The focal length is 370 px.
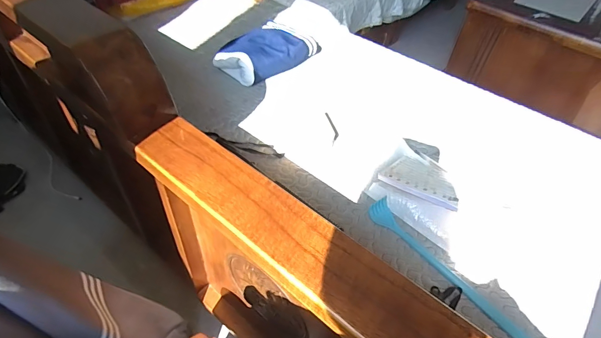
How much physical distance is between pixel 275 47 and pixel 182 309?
751mm

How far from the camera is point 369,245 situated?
2.133 ft

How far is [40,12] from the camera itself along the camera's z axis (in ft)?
1.925

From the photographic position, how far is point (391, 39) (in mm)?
1926

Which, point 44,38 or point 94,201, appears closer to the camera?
point 44,38

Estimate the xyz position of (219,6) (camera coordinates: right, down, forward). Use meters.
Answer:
(-0.273, -0.539, 1.220)

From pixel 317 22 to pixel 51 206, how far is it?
3.504 ft

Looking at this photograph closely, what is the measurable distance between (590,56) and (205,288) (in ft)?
4.223

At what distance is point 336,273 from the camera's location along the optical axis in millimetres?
440

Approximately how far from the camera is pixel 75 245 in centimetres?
114.8

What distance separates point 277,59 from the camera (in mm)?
963

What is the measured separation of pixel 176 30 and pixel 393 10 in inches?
36.21

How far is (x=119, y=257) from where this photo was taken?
114.4 centimetres

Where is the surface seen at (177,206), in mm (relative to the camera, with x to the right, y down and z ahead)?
(-213, 64, 627)

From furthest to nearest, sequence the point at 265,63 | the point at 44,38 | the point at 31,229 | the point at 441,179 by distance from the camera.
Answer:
1. the point at 31,229
2. the point at 265,63
3. the point at 441,179
4. the point at 44,38

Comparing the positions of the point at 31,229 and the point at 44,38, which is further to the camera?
the point at 31,229

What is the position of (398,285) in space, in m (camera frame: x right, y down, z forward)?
(0.114, 0.137, 0.435)

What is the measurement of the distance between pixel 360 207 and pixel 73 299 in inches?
19.54

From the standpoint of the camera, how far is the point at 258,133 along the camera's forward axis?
2.717 ft

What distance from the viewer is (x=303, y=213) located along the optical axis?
19.56 inches

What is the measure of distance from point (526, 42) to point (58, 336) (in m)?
1.450

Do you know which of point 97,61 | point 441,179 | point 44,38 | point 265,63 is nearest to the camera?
point 97,61
